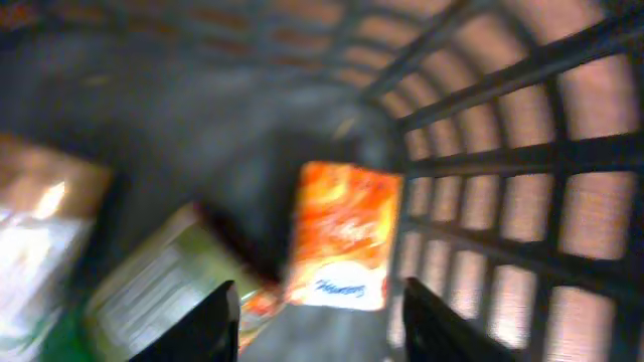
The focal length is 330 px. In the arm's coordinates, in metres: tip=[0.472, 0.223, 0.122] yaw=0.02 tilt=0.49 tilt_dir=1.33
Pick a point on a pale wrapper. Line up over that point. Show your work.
Pale wrapper: at (41, 241)
Spot straight below the gripper: (301, 248)
Gap right in the picture ≈ -0.111 m
Gap up in the picture ≈ 0.007 m
Picture right, in the arm's axes = (cos(yaw), sin(yaw)) = (cos(0.02), sin(0.02)) = (1.000, 0.020)
Picture up, in the arm's axes = (-sin(yaw), cos(yaw)) = (-0.020, 1.000)
Move = gap right × picture right + gap up × picture up = -0.111 × (1.000, 0.020) + 0.007 × (-0.020, 1.000) = (-0.111, 0.005) m
Goal = tip + move = (0.472, 0.223) + (-0.111, 0.005) = (0.361, 0.228) m
Distance to move = √((-0.111)² + 0.005²) = 0.111 m
Lined up to begin with (within 0.02 m)? 0.111 ≥ 0.02, so no
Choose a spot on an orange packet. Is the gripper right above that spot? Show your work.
Orange packet: at (342, 236)
Spot straight below the gripper: (301, 248)
Gap right in the picture ≈ 0.022 m
Gap up in the picture ≈ 0.006 m
Picture right, in the arm's axes = (cos(yaw), sin(yaw)) = (cos(0.02), sin(0.02)) = (1.000, 0.020)
Picture up, in the arm's axes = (-sin(yaw), cos(yaw)) = (-0.020, 1.000)
Move = gap right × picture right + gap up × picture up = 0.022 × (1.000, 0.020) + 0.006 × (-0.020, 1.000) = (0.022, 0.006) m
Goal = tip + move = (0.472, 0.223) + (0.022, 0.006) = (0.494, 0.229) m
Distance to move = √(0.022² + 0.006²) = 0.023 m
Lined up (within 0.02 m)? 0.023 ≥ 0.02, so no
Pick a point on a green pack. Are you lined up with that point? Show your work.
Green pack: at (151, 292)
Spot straight below the gripper: (301, 248)
Gap right in the picture ≈ -0.058 m
Gap up in the picture ≈ -0.008 m
Picture right, in the arm's axes = (cos(yaw), sin(yaw)) = (cos(0.02), sin(0.02)) = (1.000, 0.020)
Picture up, in the arm's axes = (-sin(yaw), cos(yaw)) = (-0.020, 1.000)
Move = gap right × picture right + gap up × picture up = -0.058 × (1.000, 0.020) + (-0.008) × (-0.020, 1.000) = (-0.058, -0.009) m
Goal = tip + move = (0.472, 0.223) + (-0.058, -0.009) = (0.414, 0.214) m
Distance to move = √((-0.058)² + (-0.009)²) = 0.059 m
Lined up (within 0.02 m)? 0.059 ≥ 0.02, so no
